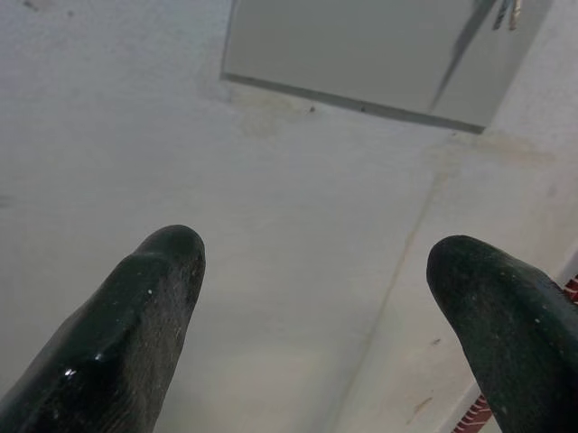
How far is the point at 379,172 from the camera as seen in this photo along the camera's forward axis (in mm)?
428

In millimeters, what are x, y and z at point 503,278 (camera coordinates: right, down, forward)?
(44, 13, 75)

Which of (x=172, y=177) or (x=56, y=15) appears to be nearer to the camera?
(x=56, y=15)

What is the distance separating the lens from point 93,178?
0.370 metres

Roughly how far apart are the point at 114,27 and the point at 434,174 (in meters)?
0.367

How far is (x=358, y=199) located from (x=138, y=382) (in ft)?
1.304

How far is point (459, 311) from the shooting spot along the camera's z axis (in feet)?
0.289

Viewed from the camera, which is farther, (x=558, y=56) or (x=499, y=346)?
(x=558, y=56)

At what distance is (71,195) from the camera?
375 millimetres

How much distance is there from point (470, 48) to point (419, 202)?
18.1 centimetres

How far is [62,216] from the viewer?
1.263 feet

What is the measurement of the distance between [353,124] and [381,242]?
6.81 inches

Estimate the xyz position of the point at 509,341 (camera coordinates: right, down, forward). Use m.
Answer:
(0.042, 0.024, 0.070)

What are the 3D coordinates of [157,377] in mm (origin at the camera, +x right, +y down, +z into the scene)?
(-27, 32, 73)

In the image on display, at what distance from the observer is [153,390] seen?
71 millimetres

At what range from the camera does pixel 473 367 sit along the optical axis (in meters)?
0.083

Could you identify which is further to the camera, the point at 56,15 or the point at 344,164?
the point at 344,164

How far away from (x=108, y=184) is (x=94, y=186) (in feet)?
0.047

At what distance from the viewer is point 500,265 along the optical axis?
7.9 cm

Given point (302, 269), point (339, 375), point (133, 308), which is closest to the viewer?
point (133, 308)

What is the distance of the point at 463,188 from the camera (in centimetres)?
46.6

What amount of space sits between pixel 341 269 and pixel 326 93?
23.8cm

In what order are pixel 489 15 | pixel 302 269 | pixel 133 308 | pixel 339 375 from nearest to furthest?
pixel 133 308 < pixel 489 15 < pixel 302 269 < pixel 339 375
